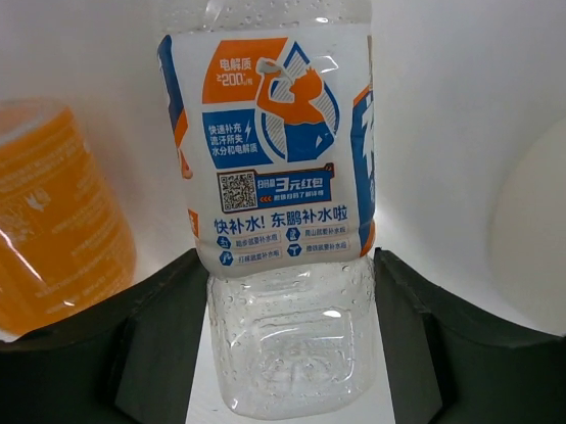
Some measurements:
[request] Could a parallel gripper set to 8 cm close around the white-blue-red label @ (272, 107)?
[reply] Yes.
[request] The white-blue-red label @ (272, 107) — depth, in centimetres?
[reply] ~11.5 cm.
[request] Please report the distance between the lens and the orange bottle @ (56, 247). Report lengths in centimetres.
[reply] ~13.3 cm.
